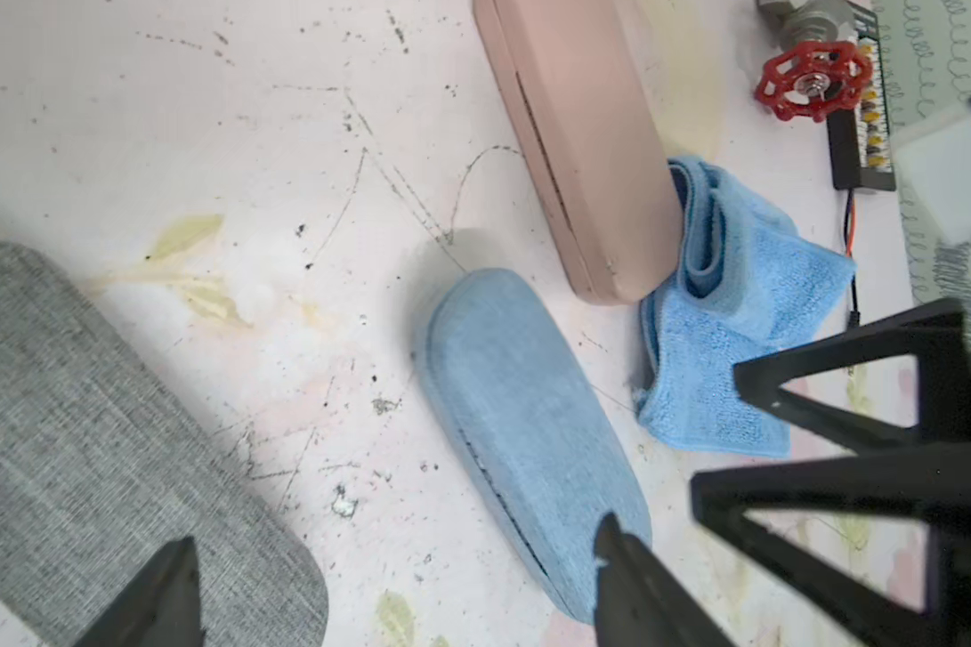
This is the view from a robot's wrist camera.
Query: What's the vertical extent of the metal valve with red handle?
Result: 6 cm.
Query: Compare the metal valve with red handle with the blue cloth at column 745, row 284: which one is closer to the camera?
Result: The blue cloth.
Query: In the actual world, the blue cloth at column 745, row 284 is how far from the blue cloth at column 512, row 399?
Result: 16 cm.
